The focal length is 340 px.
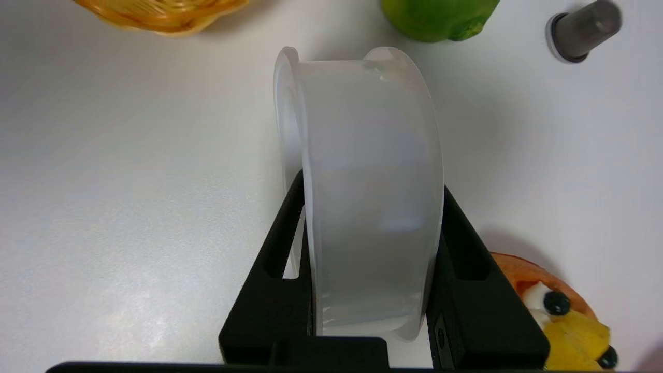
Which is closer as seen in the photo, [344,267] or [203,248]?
[344,267]

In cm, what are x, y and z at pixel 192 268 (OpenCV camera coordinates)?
(-7.7, 4.3, 18.2)

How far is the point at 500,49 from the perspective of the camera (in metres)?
0.223

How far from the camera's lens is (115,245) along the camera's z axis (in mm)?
174

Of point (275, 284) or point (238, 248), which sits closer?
point (275, 284)

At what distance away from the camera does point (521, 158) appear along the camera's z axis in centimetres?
22.6

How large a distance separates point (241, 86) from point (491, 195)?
17.2cm

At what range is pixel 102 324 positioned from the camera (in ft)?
0.563

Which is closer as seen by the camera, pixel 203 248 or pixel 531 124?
pixel 203 248

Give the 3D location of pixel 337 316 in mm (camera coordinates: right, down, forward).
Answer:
(1, 34, 90)

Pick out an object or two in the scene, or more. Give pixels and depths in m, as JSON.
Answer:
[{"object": "fruit tart", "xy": [555, 305], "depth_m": 0.176}, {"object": "translucent plastic tub", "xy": [362, 181], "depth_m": 0.080}]

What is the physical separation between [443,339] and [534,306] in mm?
137

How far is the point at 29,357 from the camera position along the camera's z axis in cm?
16.5

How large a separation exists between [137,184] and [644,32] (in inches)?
14.20

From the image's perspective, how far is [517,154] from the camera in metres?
0.226

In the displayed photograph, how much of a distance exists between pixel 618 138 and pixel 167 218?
30.8 centimetres

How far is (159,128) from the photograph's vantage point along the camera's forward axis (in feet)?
0.590

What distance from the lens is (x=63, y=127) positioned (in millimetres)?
170
